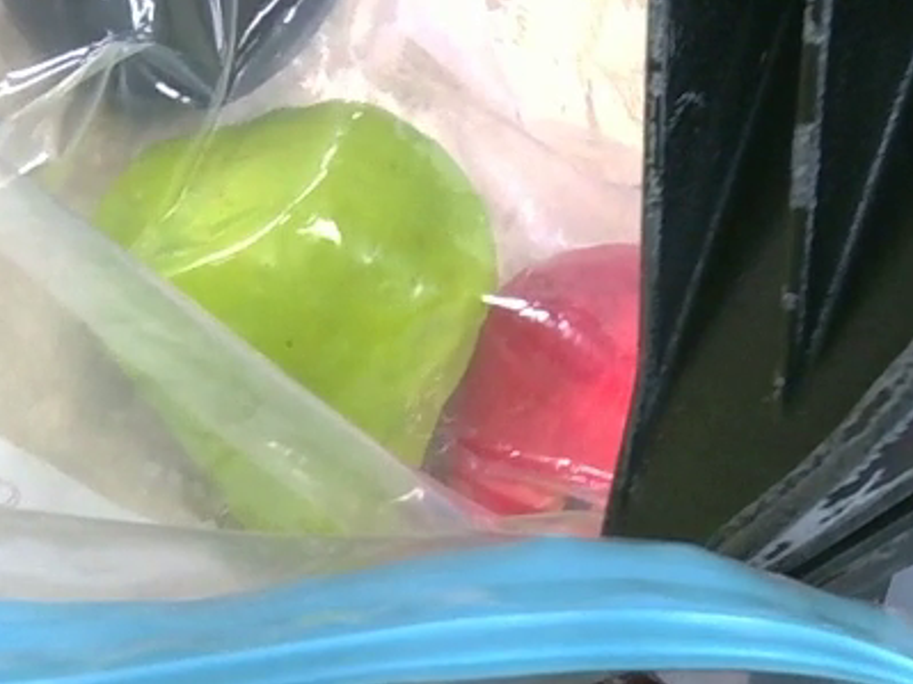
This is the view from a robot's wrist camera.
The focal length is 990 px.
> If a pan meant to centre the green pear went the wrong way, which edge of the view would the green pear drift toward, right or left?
left
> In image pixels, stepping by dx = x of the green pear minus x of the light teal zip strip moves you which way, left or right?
left
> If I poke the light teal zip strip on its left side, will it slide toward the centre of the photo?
no
